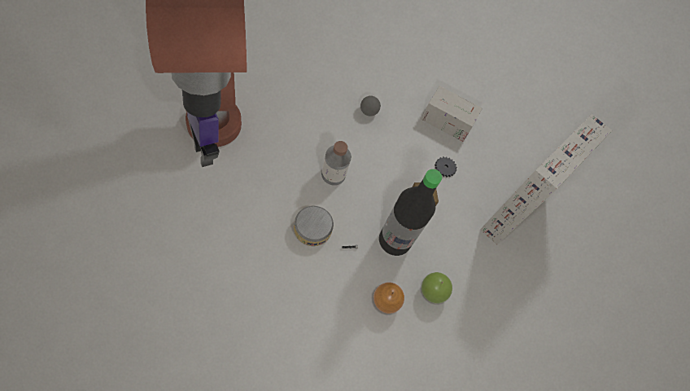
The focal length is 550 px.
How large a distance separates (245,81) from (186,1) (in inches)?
30.57

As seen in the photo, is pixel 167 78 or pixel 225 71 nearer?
pixel 225 71

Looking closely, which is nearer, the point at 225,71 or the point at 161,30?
the point at 161,30

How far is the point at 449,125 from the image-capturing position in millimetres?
1352

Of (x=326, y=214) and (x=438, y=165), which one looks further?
(x=438, y=165)

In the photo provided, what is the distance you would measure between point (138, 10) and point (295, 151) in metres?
0.58

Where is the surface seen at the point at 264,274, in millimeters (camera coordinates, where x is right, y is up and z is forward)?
(-169, -166, 1151)

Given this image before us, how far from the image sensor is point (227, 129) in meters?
1.25

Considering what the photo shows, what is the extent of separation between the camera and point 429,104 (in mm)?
1331

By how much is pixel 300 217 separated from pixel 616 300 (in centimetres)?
74.2

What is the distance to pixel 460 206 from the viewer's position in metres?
1.29

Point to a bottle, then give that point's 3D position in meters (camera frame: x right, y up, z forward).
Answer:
(410, 215), at (0.125, -0.038, 1.041)

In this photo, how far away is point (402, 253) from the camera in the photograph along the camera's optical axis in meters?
1.21

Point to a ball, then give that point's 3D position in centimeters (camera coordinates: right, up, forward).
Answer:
(370, 106), at (6.2, 21.7, 133.0)

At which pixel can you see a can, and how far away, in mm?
[313, 226], 1178 mm

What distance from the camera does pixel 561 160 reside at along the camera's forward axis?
1038 mm

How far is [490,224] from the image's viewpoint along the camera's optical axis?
123.0 cm

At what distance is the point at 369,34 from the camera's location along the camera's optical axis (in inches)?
58.77

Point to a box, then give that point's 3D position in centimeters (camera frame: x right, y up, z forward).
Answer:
(546, 178), at (37.4, 3.1, 101.4)

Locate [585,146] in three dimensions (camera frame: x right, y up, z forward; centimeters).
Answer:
(46.8, 9.6, 106.1)

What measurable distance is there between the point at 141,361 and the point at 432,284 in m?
0.59
